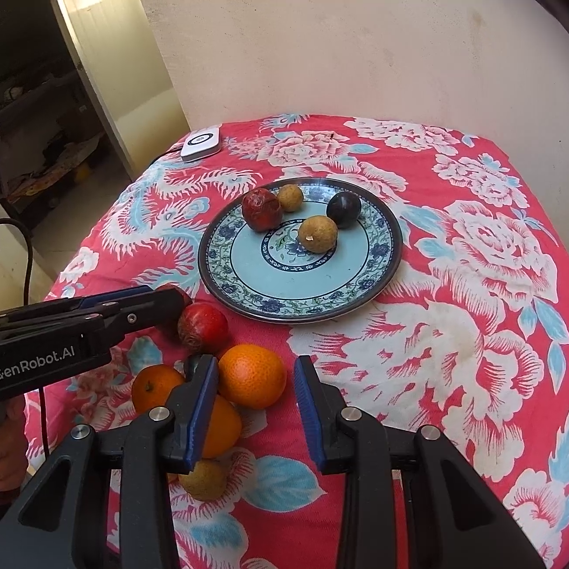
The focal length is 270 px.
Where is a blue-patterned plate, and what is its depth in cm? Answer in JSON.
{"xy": [266, 277], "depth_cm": 18.4}
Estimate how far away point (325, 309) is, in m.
0.15
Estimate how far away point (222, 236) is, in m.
0.21
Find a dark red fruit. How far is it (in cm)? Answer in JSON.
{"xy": [261, 210], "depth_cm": 19.4}
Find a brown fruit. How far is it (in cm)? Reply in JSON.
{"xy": [317, 233], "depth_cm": 16.9}
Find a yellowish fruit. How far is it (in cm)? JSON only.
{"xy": [205, 482], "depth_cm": 10.0}
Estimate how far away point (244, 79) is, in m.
0.34
